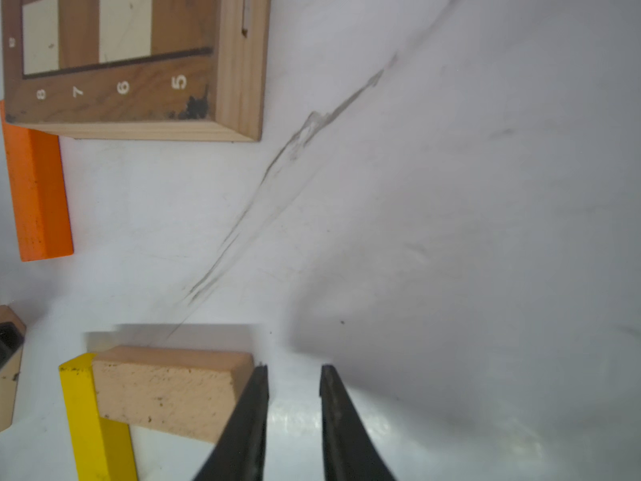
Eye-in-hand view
The spot at pixel (x=420, y=304) is at a depth of 0.089 meters.
The distance between the lens and the spot at pixel (x=230, y=109) is 0.079 meters.
Judging by eye, the spot at pixel (x=313, y=330) is 0.101 meters from the camera.
The estimated depth of the spot at pixel (x=434, y=330) from the camera is 0.089 meters.
The spot at pixel (x=467, y=170) is at a depth of 0.082 meters.
